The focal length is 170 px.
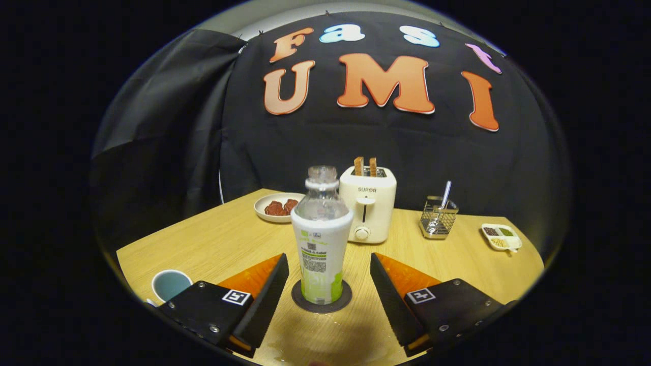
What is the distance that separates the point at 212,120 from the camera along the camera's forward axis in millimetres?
748

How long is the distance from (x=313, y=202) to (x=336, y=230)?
3.2 cm

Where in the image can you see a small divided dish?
[502, 236]

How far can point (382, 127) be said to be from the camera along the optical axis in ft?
1.616

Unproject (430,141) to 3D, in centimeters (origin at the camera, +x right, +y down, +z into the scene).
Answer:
(32.1, -17.8, 44.4)

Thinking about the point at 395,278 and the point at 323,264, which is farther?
the point at 323,264

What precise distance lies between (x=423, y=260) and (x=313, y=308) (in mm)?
230

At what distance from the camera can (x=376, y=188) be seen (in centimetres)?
28.5

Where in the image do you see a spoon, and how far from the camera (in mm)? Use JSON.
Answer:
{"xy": [445, 194], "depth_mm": 363}

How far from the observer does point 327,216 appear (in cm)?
12.7

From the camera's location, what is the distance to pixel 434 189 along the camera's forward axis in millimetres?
484

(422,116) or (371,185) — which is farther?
(422,116)

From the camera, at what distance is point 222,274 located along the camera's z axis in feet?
0.710

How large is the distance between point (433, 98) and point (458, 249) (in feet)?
1.697

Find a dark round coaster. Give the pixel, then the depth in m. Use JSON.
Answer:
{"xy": [323, 308], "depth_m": 0.168}

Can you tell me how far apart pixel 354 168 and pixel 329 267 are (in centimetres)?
29.8

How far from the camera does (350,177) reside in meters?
0.306

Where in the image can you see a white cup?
(170, 284)

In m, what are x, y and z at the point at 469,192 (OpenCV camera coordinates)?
(0.491, 0.011, 0.432)

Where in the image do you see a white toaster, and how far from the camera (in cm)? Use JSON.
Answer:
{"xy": [367, 208], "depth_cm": 29.6}

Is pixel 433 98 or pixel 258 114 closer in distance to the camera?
pixel 433 98

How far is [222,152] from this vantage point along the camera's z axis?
0.867m
